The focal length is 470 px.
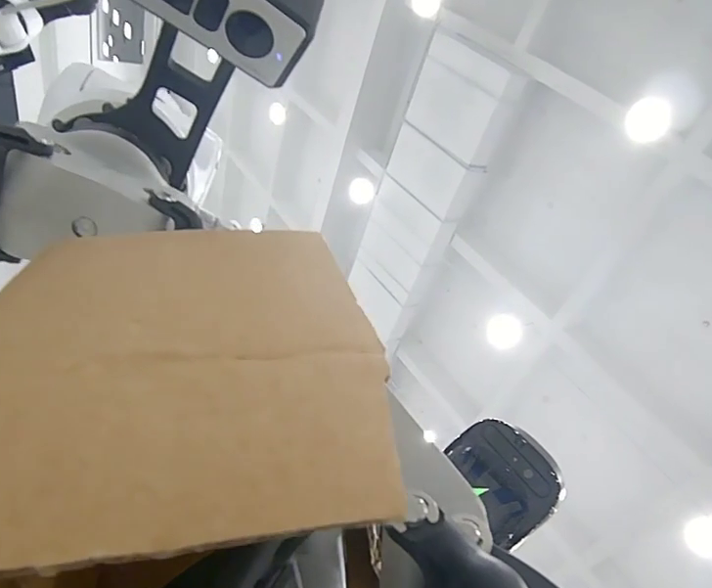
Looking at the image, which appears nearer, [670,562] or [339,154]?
[670,562]

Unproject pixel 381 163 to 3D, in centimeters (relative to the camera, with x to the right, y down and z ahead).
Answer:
(51.8, -254.4, 990.8)

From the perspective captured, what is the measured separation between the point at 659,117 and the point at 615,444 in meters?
4.846

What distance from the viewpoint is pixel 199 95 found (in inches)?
9.37

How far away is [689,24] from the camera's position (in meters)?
6.297

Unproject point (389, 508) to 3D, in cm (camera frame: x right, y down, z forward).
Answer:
(0.5, 2.9, 5.9)

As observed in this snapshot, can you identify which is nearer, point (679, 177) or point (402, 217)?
point (679, 177)

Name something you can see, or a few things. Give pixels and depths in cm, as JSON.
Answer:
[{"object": "carton", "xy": [94, 425], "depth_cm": 7.0}]

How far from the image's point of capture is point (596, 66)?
23.656 feet

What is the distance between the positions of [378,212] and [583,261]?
3.923 metres

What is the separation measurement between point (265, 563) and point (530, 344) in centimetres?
875.3

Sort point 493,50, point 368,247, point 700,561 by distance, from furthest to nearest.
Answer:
point 368,247, point 493,50, point 700,561

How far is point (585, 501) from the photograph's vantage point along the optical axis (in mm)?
7580

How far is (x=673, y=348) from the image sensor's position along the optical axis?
673.7 cm

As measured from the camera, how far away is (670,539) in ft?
21.682

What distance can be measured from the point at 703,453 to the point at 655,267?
9.355 feet

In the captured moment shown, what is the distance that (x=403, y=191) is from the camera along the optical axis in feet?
30.148

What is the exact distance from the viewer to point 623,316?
7.224 meters
